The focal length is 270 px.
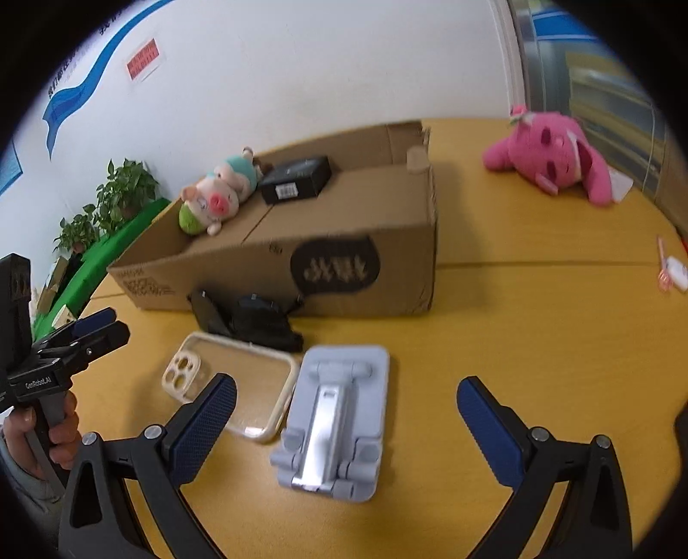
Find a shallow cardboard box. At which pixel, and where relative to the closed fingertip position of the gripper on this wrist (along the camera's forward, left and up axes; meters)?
(357,241), offset (0.028, -0.006, 0.070)

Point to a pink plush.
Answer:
(555,155)

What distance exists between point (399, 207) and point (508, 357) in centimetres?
22.8

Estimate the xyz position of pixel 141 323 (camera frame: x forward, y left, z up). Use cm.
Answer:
(31.1, 30.7, -3.9)

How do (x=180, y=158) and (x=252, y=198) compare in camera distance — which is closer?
(x=252, y=198)

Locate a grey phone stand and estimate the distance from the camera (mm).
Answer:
(336,417), 143 mm

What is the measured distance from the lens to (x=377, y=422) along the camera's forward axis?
144mm

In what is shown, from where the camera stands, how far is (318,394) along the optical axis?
158 millimetres

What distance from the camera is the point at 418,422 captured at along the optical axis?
0.149 metres

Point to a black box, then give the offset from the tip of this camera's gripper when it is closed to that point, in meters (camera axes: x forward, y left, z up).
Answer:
(297, 179), offset (0.251, 0.076, 0.222)

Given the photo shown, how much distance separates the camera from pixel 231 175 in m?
0.401

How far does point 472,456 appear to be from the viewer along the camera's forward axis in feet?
0.404

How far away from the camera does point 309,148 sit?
1.429 ft

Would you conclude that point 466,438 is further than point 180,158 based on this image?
No

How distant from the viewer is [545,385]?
135 millimetres

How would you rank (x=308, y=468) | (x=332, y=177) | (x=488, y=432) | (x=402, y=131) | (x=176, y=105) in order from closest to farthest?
(x=488, y=432) < (x=308, y=468) < (x=402, y=131) < (x=332, y=177) < (x=176, y=105)

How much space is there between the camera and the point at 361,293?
0.193 metres

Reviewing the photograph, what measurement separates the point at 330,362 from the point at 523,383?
0.444 ft

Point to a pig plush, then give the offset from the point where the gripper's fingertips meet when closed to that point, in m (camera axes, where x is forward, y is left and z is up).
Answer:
[211,200], offset (0.248, 0.223, 0.197)

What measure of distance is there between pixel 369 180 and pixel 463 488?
0.409m

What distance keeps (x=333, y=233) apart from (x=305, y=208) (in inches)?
9.76

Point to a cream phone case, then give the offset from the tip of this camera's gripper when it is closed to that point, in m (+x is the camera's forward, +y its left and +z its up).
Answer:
(261, 387), offset (0.066, 0.068, -0.035)

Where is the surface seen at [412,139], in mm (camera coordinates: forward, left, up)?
(381, -114, 268)
